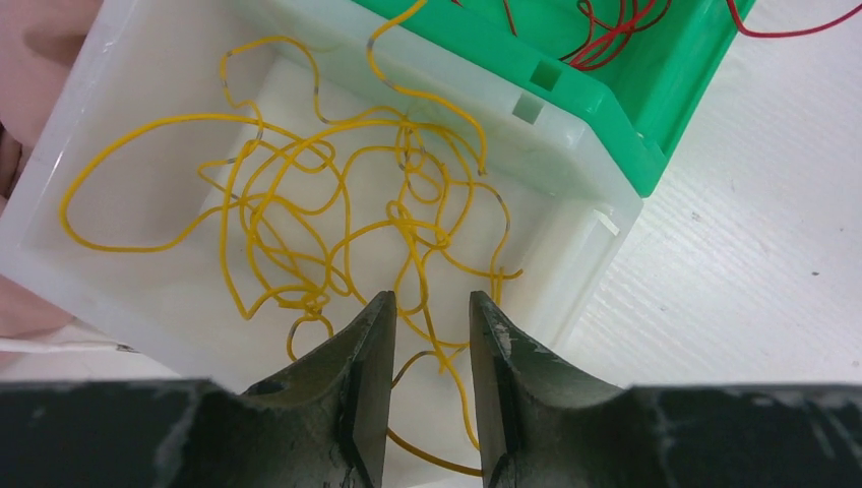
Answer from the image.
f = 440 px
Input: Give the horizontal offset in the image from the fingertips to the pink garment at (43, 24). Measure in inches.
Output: Best guess: 4.9 in to the left.
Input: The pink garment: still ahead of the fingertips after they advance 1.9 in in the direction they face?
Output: Yep
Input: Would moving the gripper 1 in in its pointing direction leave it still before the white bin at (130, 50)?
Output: Yep
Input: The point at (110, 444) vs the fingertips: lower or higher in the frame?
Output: In the frame, the point at (110, 444) appears lower than the fingertips.
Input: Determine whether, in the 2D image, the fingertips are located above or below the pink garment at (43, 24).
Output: The fingertips appear below the pink garment at (43, 24) in the 2D image.
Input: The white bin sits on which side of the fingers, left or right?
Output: Left, judging by the image.
